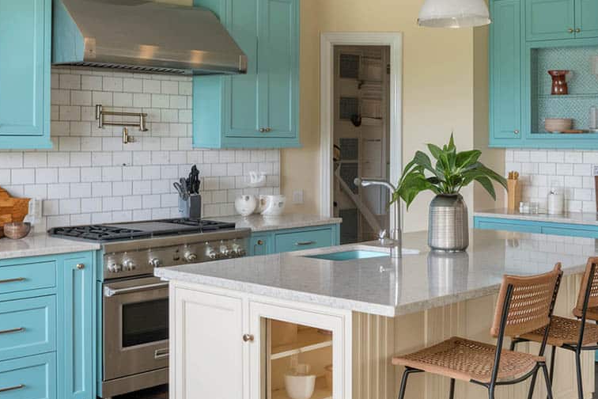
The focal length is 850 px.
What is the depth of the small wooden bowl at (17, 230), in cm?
458.2
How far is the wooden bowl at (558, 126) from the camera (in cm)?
643.4
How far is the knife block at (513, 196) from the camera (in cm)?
679.7
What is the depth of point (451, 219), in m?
3.967
